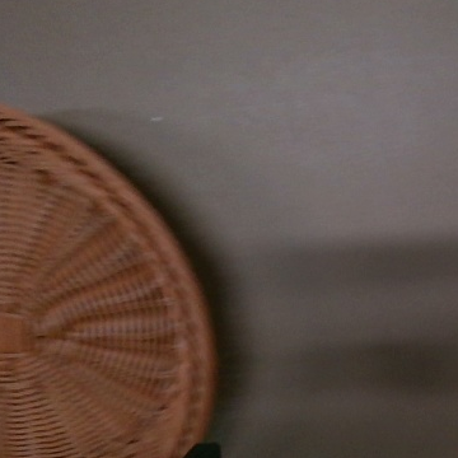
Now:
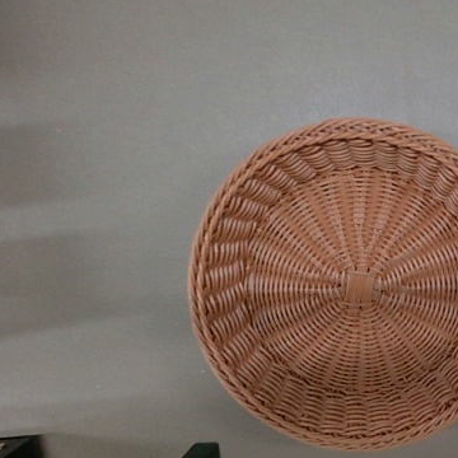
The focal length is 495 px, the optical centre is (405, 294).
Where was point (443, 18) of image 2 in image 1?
out of view
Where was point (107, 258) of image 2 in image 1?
out of view
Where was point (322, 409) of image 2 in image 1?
out of view
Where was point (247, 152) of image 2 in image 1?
out of view
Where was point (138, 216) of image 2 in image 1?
out of view
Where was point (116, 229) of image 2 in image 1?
out of view
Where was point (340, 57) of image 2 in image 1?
out of view
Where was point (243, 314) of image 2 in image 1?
out of view
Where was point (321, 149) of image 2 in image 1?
out of view
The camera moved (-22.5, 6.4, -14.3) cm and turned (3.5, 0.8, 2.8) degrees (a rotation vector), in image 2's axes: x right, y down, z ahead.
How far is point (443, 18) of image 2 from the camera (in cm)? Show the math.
In image 1: out of view, so can't triangulate
Depth ≈ 43.8 cm
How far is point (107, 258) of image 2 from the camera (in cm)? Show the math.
In image 1: out of view, so can't triangulate
Depth ≈ 45.9 cm
